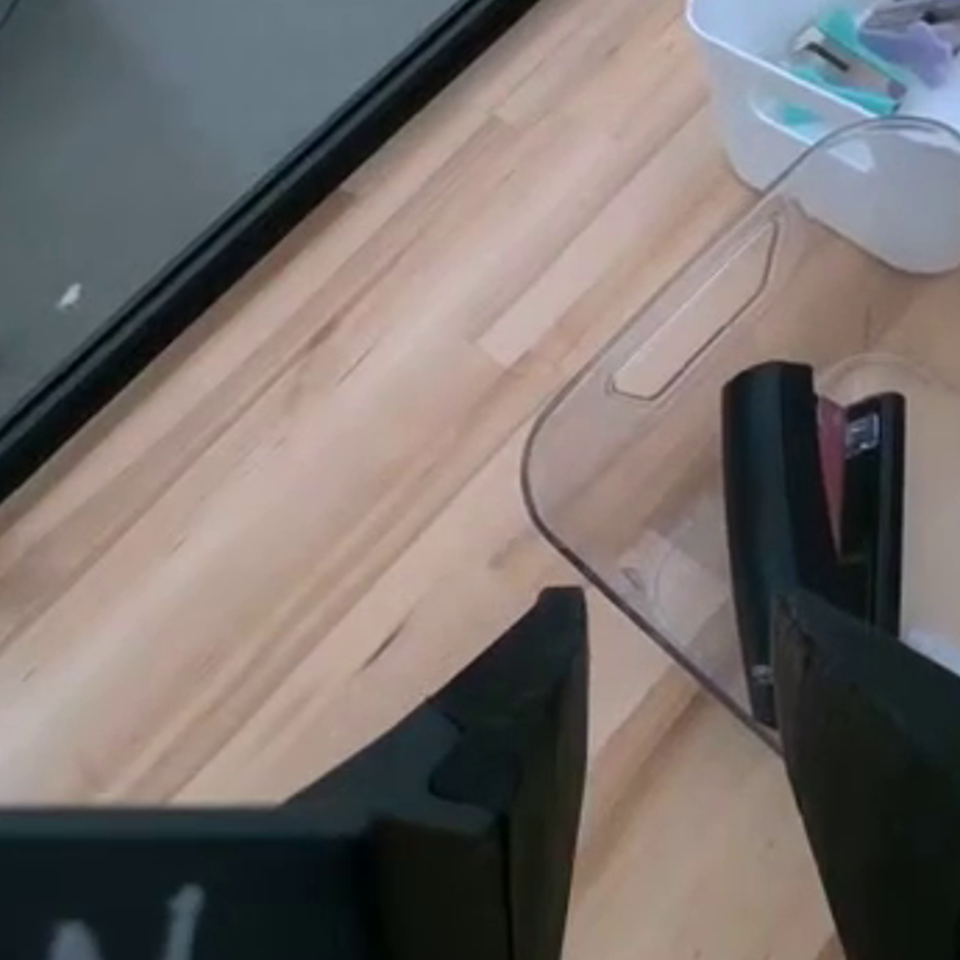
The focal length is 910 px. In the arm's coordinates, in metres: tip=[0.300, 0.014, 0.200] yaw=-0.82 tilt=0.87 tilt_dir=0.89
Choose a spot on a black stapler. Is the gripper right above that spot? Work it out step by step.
Black stapler: at (811, 538)
Where the gripper would land: (739, 852)
Offset right in the picture: about 0.030 m
Offset up in the picture: about 0.085 m
Picture right, in the arm's axes = (cos(yaw), sin(yaw)) = (cos(-0.82), sin(-0.82)) = (0.682, -0.731)
Picture up, in the arm's axes = (-sin(yaw), cos(yaw)) = (0.731, 0.682)
Move = offset right * picture right + offset up * picture up = 0.030 * (0.682, -0.731) + 0.085 * (0.731, 0.682) = (0.083, 0.036) m
New position = tip + move = (0.300, 0.014) + (0.083, 0.036) = (0.383, 0.050) m
Distance to move = sqrt(0.083^2 + 0.036^2) = 0.090 m
Lined up (within 0.02 m)? 0.090 >= 0.02, so no
